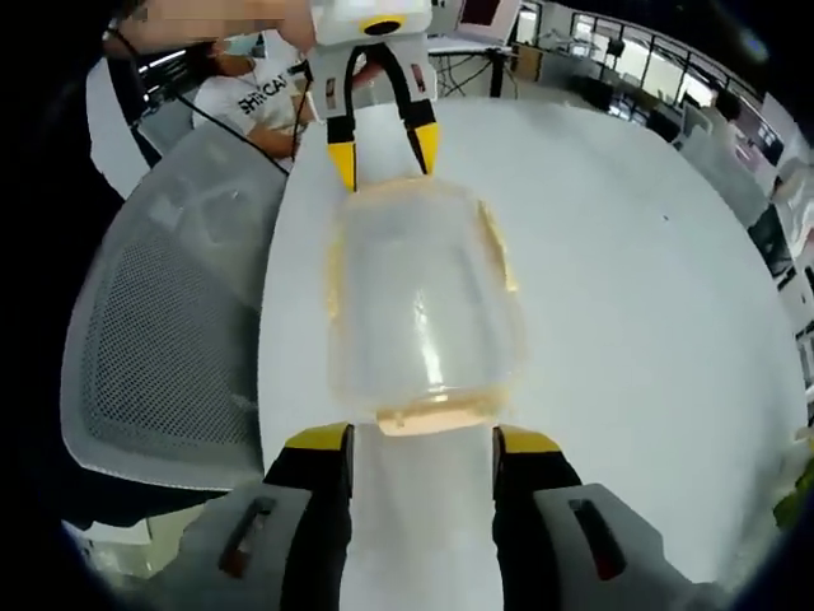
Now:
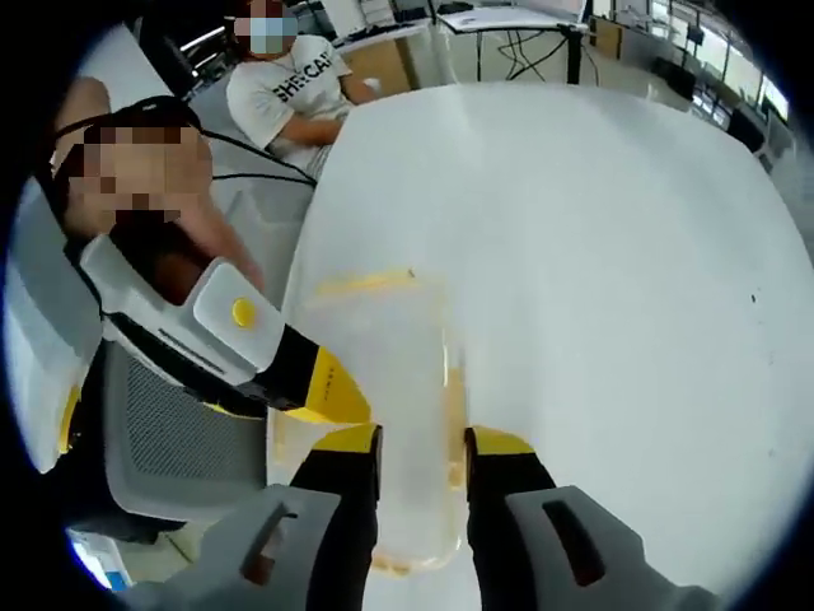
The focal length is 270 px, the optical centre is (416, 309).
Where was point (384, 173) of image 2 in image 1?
hidden
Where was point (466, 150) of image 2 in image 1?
hidden
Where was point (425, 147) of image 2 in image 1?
[383, 140]
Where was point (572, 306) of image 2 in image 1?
[518, 223]
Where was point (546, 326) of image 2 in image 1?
[502, 235]
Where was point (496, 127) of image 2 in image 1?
hidden
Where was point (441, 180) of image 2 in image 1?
[402, 159]
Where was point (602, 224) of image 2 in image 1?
[528, 179]
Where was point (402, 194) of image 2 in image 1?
[371, 169]
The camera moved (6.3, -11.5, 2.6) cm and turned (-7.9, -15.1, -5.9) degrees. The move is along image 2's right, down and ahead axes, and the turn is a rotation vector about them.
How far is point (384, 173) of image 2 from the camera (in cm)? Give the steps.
Same point in image 1: hidden, so can't triangulate
Depth by eye ≈ 31.6 cm
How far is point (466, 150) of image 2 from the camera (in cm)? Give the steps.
Same point in image 1: hidden, so can't triangulate
Depth by eye ≈ 30.1 cm
